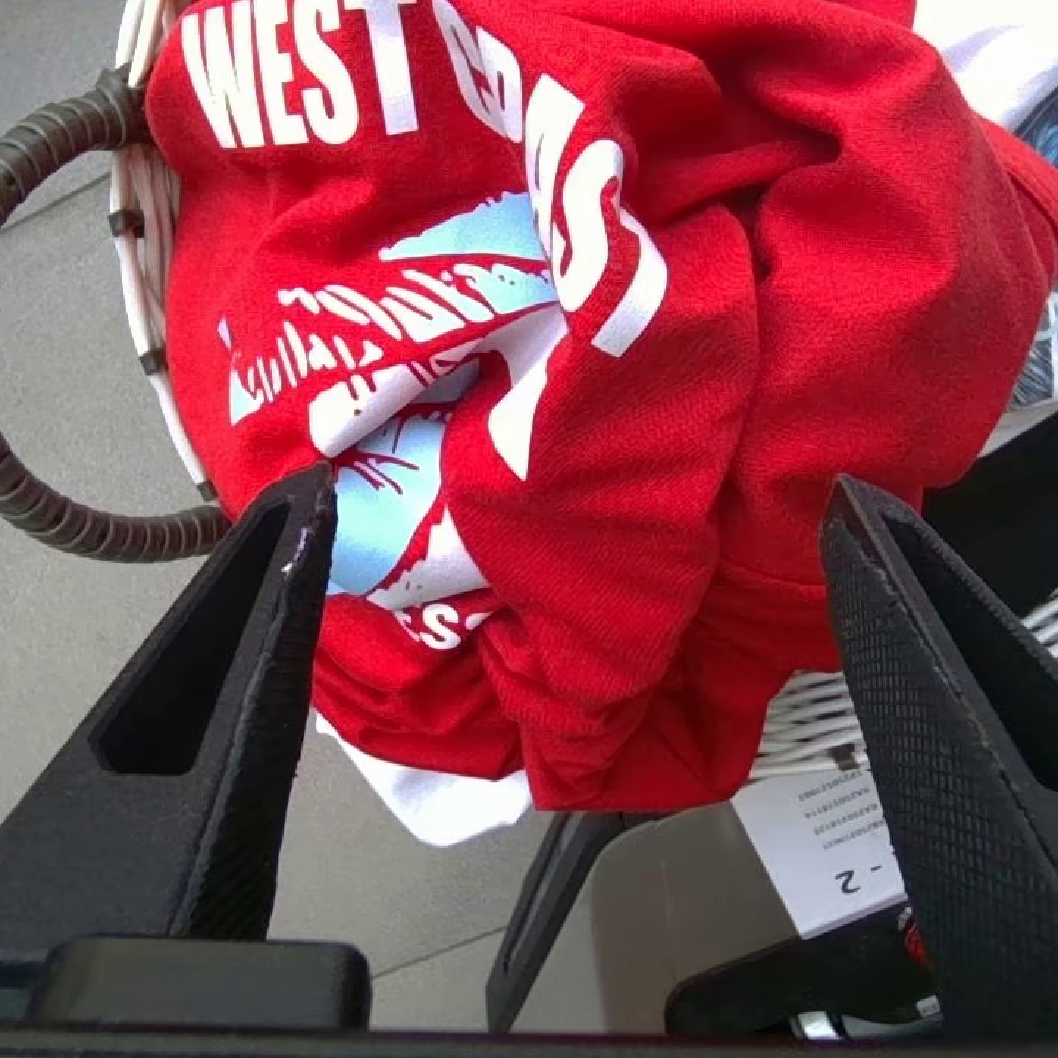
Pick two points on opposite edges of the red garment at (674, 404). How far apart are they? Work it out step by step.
Physical size ≈ 18.4 cm
Opposite edges: (180, 404), (1002, 404)
Size in the image = 1002 - 180 = 822 px
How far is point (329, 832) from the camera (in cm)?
70.8
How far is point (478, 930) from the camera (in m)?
0.745
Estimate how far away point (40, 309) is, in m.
0.589
